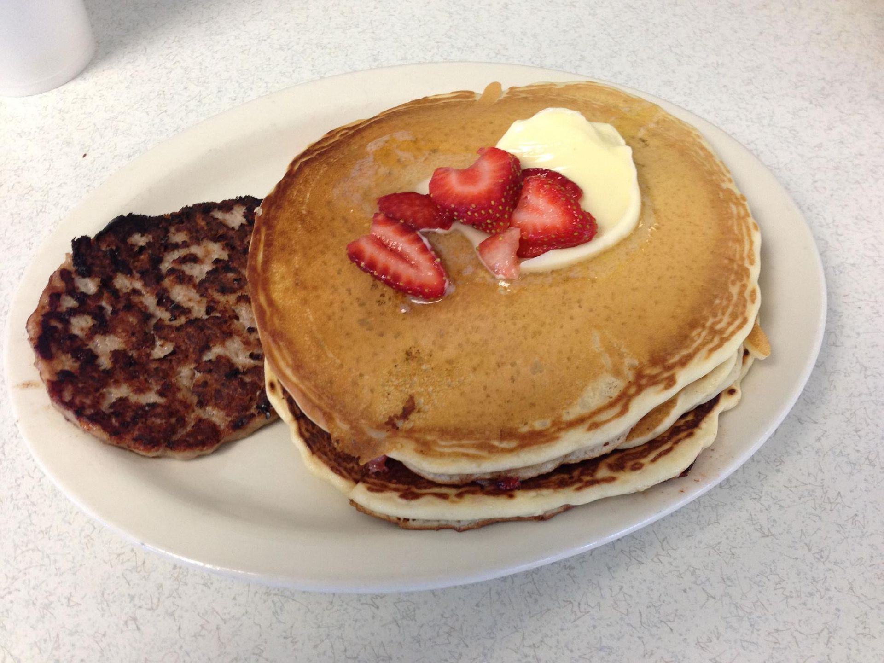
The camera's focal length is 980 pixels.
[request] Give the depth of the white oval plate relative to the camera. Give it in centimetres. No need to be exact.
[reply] 35cm from the camera.
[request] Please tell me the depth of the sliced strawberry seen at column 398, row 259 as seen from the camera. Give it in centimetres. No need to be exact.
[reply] The sliced strawberry seen at column 398, row 259 sits about 34cm away.
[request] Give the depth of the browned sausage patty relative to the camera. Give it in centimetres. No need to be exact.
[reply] About 37cm from the camera.
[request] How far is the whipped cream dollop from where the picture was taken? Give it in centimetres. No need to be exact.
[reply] I'd estimate 36cm.
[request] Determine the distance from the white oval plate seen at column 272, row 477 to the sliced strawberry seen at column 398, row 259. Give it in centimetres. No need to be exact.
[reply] Roughly 9cm in a straight line.
